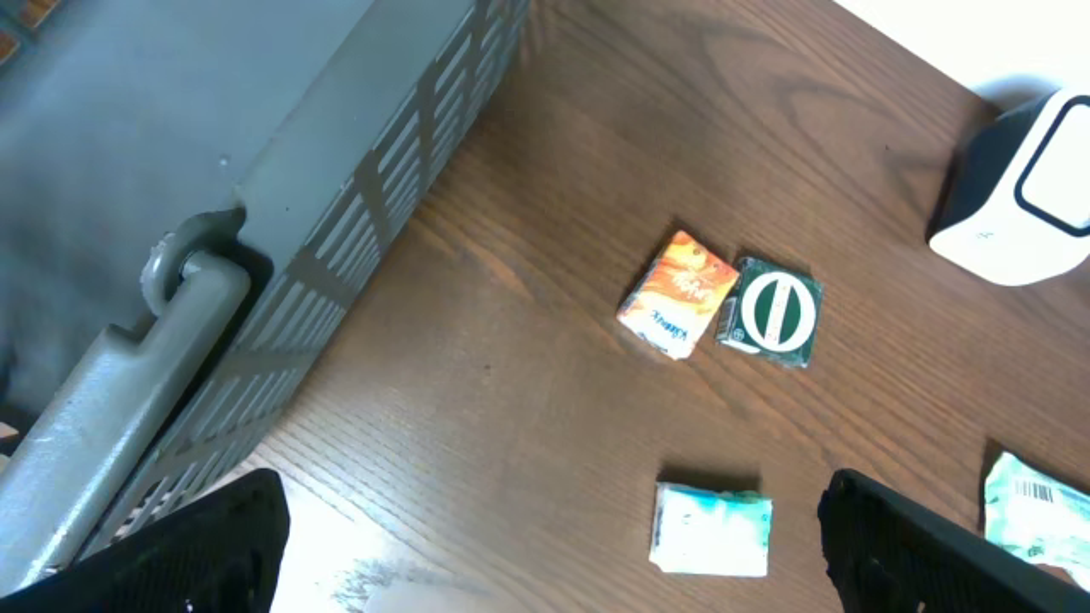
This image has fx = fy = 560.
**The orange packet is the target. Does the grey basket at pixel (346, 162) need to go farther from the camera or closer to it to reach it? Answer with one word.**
farther

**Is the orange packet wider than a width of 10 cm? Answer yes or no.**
no

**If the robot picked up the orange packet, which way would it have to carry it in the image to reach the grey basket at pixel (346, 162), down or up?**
up

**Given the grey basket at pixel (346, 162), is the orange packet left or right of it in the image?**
right

